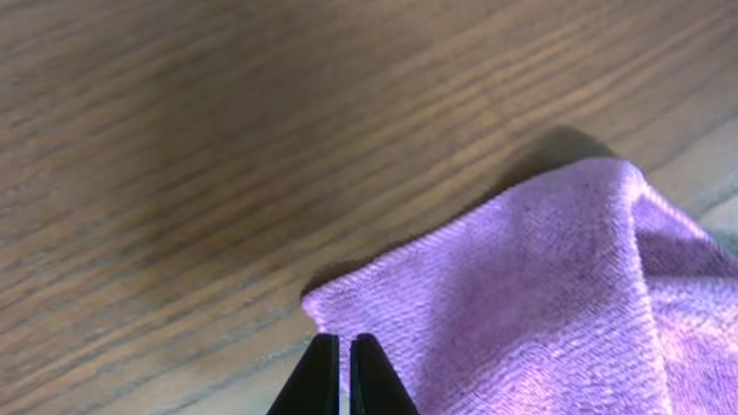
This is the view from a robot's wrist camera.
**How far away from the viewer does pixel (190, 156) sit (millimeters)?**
It's about 148 mm away.

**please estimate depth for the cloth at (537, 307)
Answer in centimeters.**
Looks like 13.3 cm.

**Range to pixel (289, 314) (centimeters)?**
That's 15.2 cm.

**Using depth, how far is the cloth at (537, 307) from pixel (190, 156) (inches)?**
My estimate is 4.5 in.

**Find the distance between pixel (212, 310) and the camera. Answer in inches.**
Depth: 5.8 in.

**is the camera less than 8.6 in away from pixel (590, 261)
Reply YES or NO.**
YES

